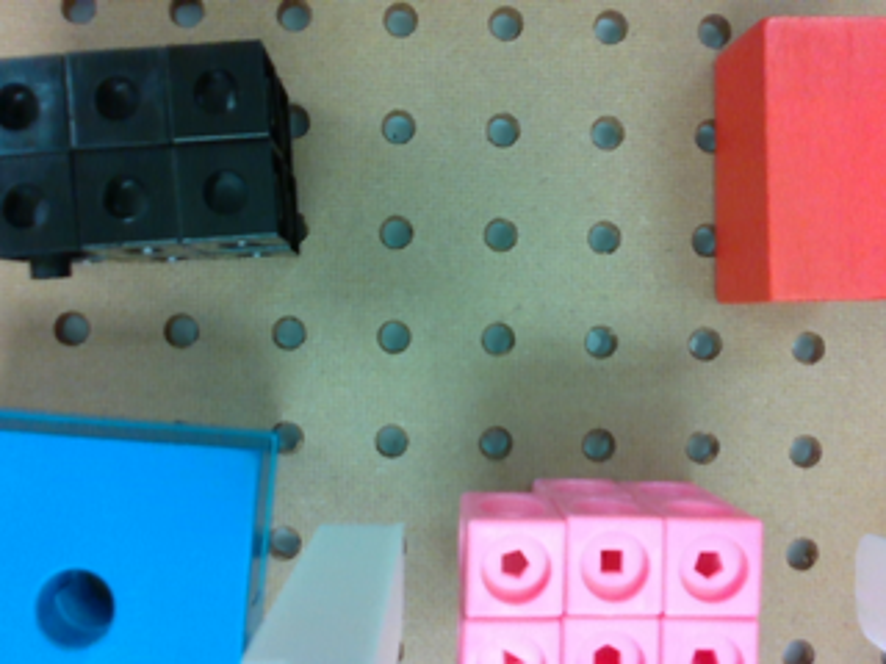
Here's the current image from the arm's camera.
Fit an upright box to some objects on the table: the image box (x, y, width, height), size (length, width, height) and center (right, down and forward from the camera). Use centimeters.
pink cube block: [460, 492, 105, 125], [2.1, 2.0, 4.2], [1.3, 4.4, 18.7] cm
pink cube block: [634, 490, 130, 127], [2.1, 2.1, 4.1], [5.2, 4.5, 18.9] cm

